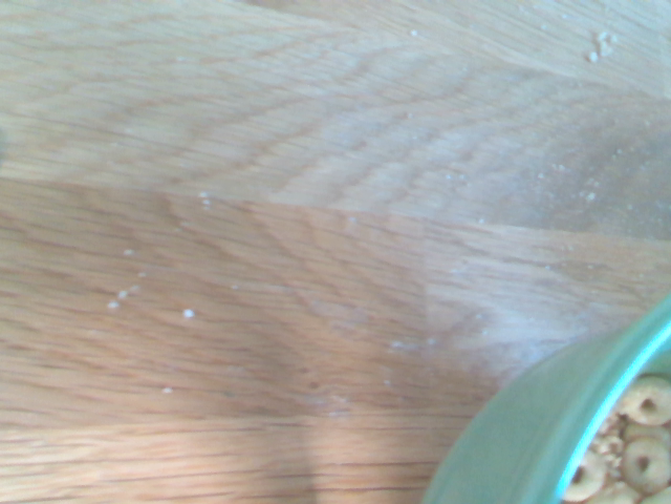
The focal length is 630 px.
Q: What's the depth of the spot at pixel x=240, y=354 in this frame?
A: 5.7 inches
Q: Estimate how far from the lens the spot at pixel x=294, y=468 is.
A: 5.7 inches
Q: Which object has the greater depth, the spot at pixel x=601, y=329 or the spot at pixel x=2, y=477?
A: the spot at pixel x=601, y=329
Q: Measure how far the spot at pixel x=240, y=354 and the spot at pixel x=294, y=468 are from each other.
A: 1.1 inches
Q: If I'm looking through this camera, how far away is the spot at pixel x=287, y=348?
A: 5.9 inches
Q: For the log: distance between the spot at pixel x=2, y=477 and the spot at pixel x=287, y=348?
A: 2.5 inches
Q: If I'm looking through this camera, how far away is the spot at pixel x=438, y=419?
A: 6.4 inches
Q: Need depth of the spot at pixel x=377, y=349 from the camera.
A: 6.3 inches
